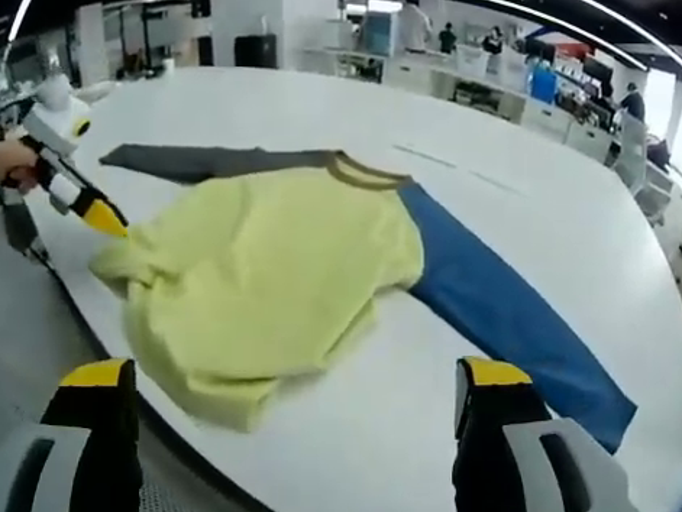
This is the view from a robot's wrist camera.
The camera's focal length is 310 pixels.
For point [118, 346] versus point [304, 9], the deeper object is point [304, 9].
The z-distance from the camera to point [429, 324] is 27.2 cm.
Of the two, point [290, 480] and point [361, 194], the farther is point [361, 194].
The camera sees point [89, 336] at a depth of 20.7 cm.
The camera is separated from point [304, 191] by 40.9 cm.
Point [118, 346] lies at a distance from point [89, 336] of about 3.9 cm.
